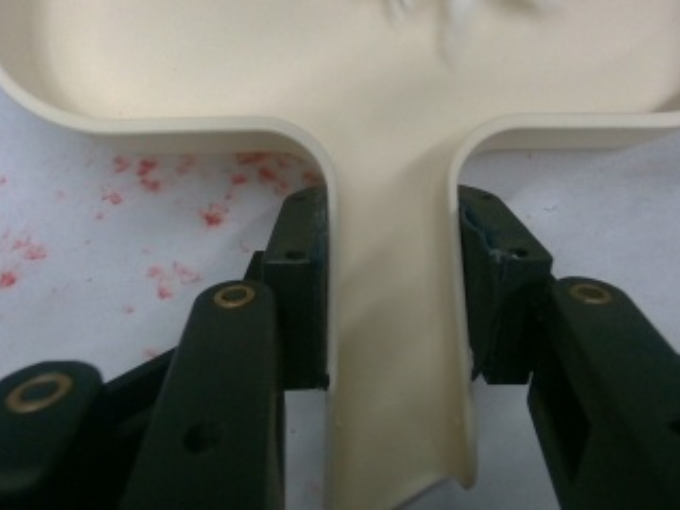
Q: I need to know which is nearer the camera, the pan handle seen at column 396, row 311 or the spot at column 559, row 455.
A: spot at column 559, row 455
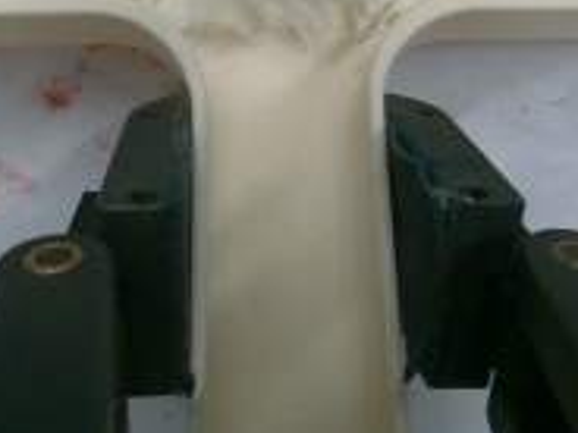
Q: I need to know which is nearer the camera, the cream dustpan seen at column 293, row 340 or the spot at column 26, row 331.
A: spot at column 26, row 331
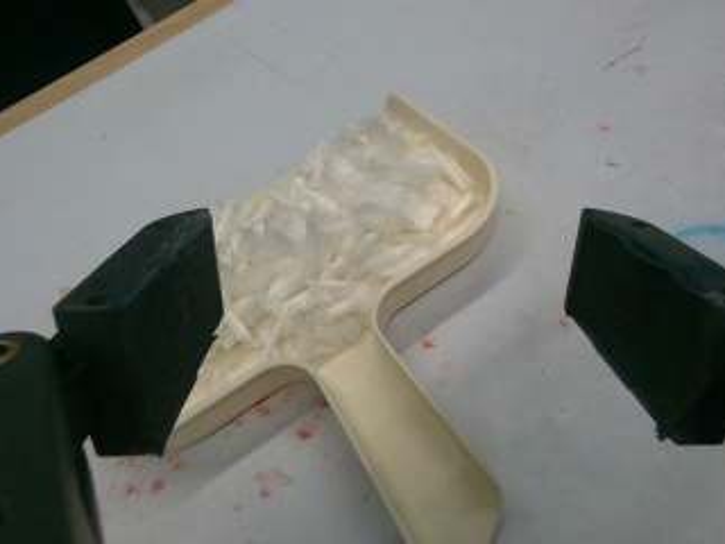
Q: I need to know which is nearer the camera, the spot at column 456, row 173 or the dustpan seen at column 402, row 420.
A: dustpan seen at column 402, row 420
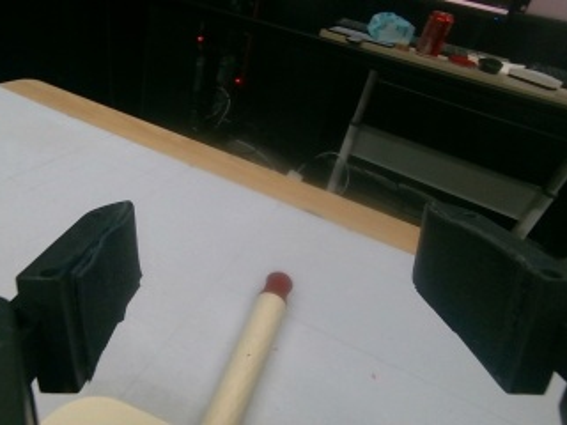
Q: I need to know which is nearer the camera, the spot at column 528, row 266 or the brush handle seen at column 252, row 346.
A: spot at column 528, row 266
